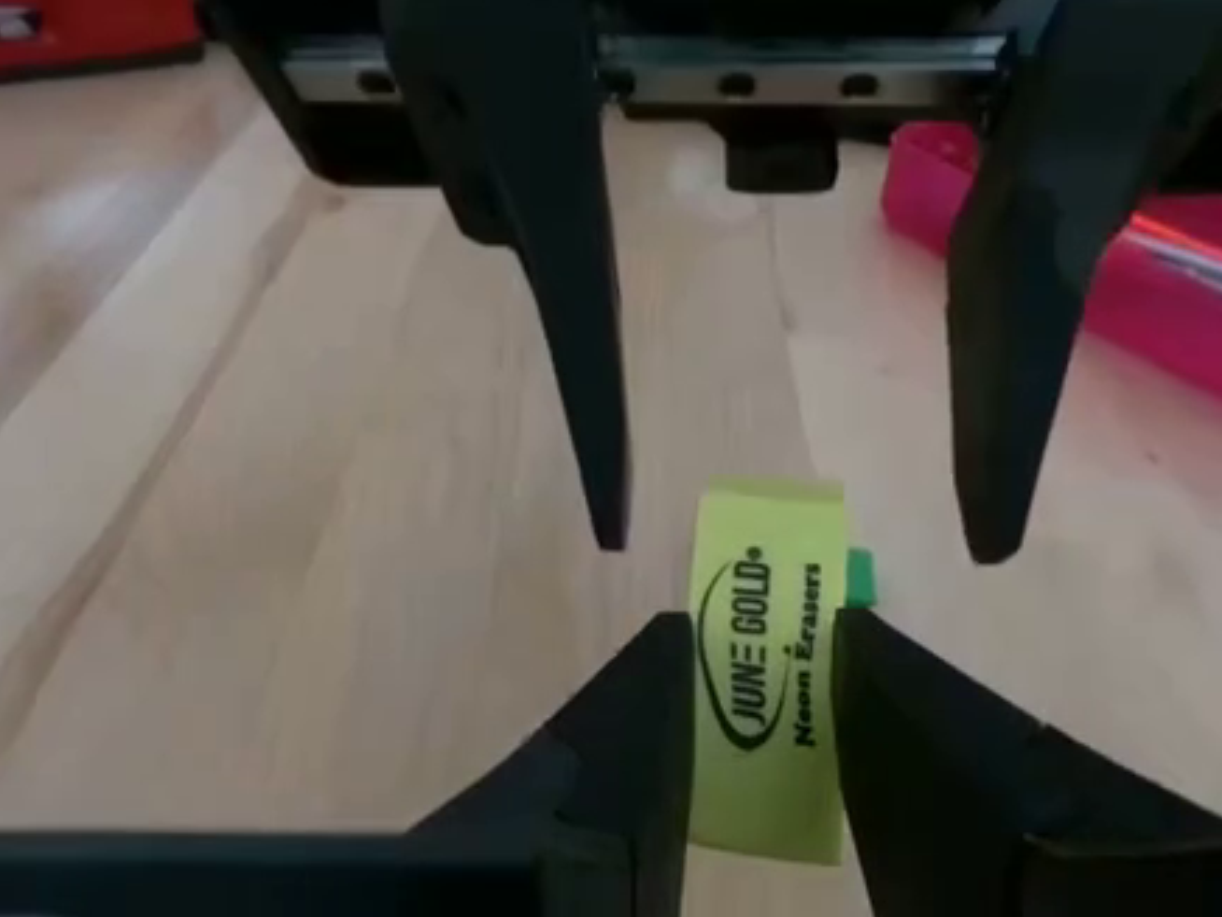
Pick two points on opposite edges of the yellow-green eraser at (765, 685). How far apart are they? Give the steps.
Physical span ≈ 4.6 cm
Opposite edges: (761, 857), (771, 482)
Span in pixels = √((771 - 761)² + (857 - 482)²) = 375 px
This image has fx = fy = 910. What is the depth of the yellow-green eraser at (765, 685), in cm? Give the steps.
Depth = focal length · physical span / span in pixels = 910 · 4.6 / 375 = 11.2 cm
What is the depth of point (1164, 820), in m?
0.059
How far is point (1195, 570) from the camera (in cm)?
28.6
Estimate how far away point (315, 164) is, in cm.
17.0
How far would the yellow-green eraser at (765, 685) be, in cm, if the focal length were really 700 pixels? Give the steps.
Depth = focal length · physical span / span in pixels = 700 · 4.6 / 375 = 8.6 cm
